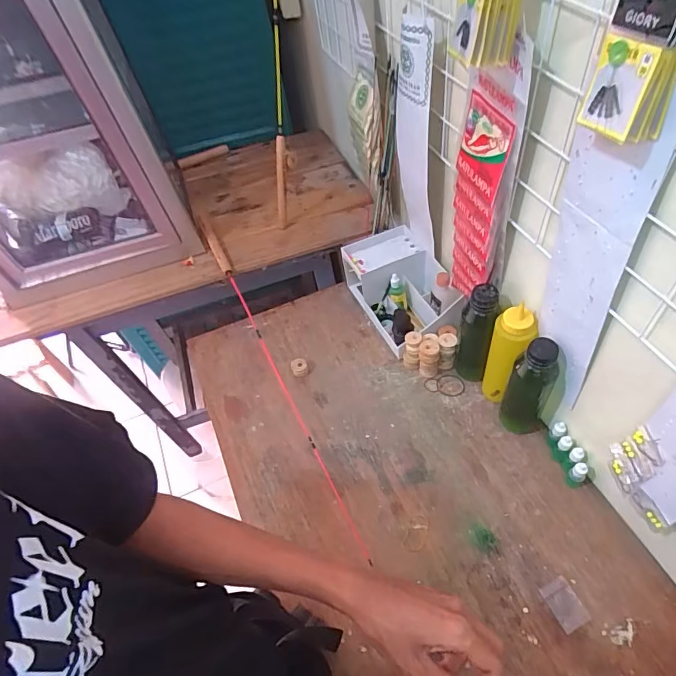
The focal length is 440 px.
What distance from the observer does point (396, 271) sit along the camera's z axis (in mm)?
850

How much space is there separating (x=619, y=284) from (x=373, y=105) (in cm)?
55.8

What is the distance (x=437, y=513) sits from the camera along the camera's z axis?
0.62 meters

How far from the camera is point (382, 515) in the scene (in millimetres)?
639

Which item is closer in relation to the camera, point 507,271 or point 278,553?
point 278,553

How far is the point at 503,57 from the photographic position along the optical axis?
0.47 meters

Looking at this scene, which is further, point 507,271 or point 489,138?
point 507,271

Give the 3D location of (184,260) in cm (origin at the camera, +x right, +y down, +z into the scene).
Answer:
(-29.0, -14.5, 92.7)

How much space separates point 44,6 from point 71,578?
0.73 m

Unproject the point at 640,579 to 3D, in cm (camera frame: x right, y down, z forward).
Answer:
(40.4, 32.3, 51.7)

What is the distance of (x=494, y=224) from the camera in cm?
57.7

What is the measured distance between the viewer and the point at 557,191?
18.91 inches

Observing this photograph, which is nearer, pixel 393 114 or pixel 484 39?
pixel 484 39

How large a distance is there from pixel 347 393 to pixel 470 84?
0.49 meters

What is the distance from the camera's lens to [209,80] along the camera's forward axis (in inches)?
44.36

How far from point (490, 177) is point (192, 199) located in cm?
75.5

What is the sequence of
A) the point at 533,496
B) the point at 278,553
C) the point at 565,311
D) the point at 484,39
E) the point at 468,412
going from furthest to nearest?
the point at 468,412 → the point at 533,496 → the point at 565,311 → the point at 484,39 → the point at 278,553

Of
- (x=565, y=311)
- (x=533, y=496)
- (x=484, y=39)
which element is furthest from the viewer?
(x=533, y=496)

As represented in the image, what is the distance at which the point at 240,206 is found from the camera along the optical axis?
105.5cm

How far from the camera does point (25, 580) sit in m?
0.23

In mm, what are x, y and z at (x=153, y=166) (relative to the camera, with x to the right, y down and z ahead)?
(-311, -291, 850)

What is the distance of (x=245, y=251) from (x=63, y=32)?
39.4 centimetres

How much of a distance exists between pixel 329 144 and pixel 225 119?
26.3cm
